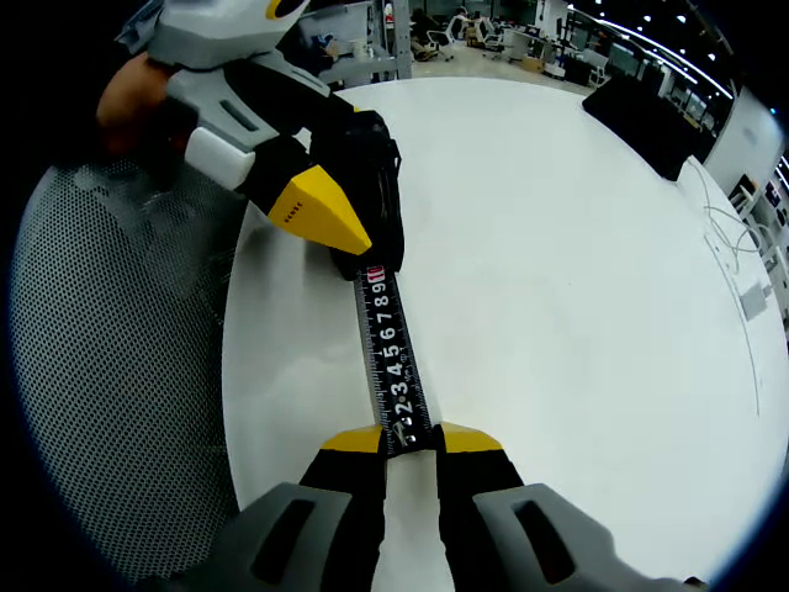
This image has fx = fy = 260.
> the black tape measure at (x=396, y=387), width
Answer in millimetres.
24
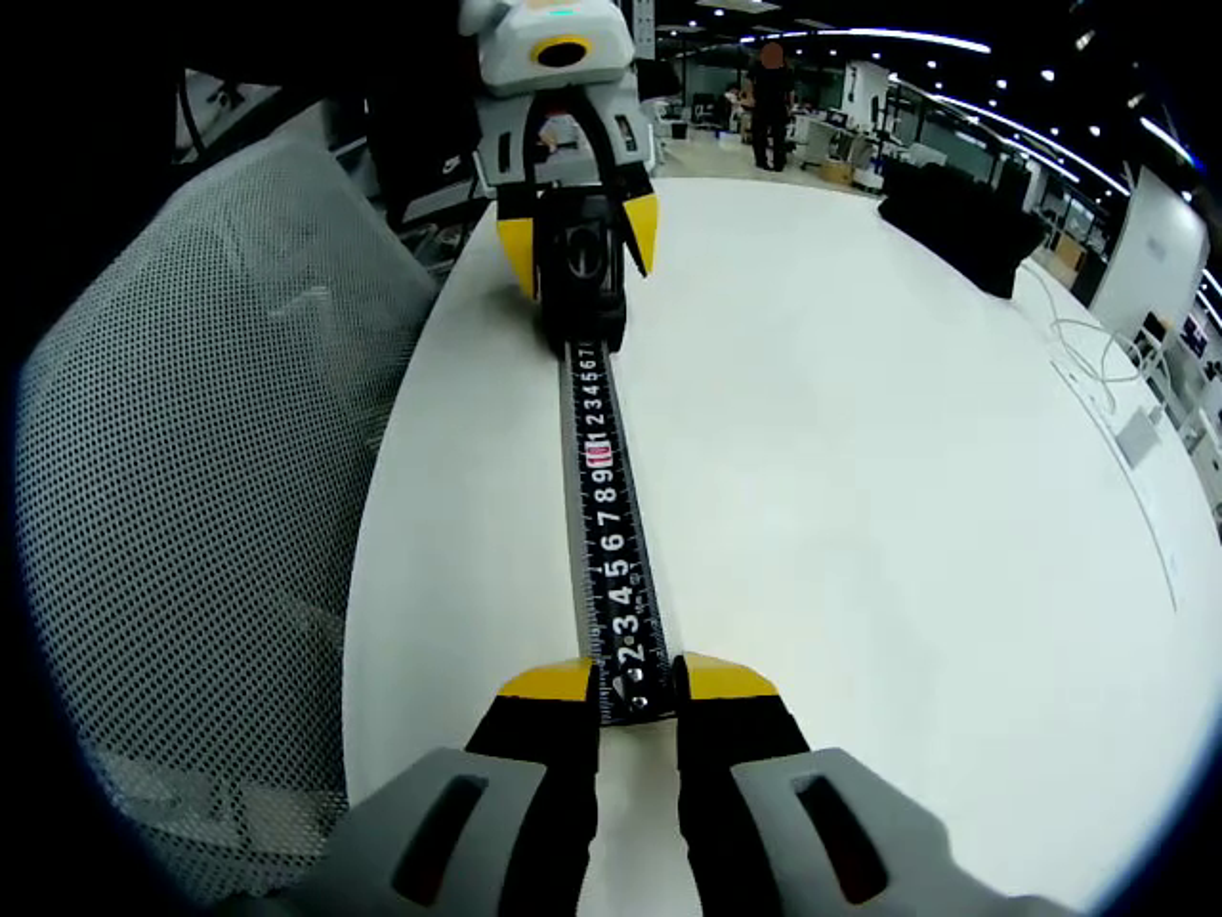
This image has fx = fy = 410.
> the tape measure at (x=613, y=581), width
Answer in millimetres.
26
